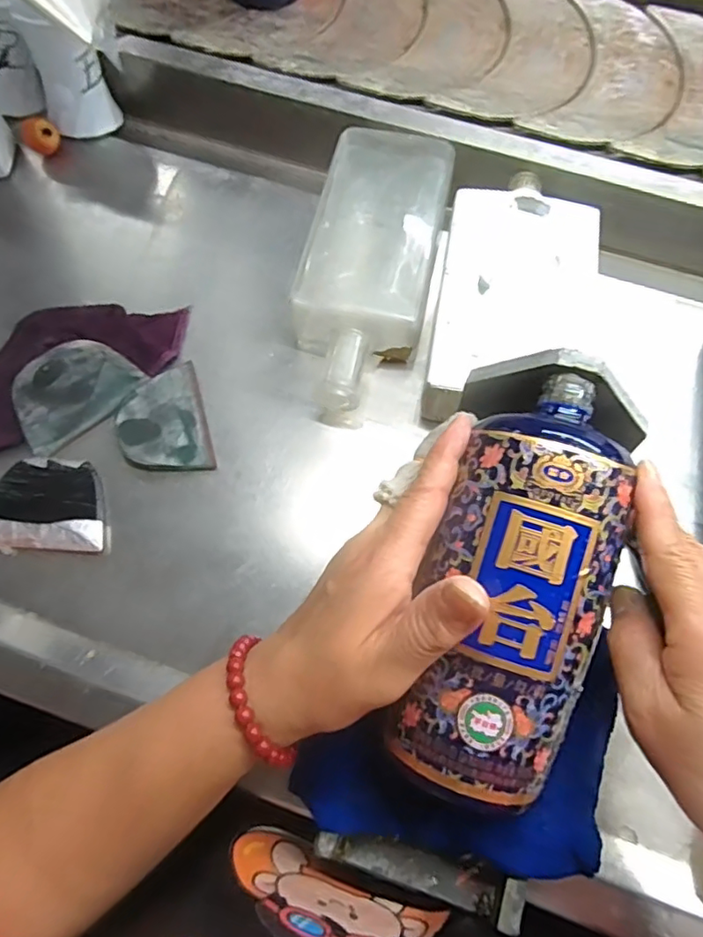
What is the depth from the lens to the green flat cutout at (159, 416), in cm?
39.4
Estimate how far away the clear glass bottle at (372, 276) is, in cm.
42.0
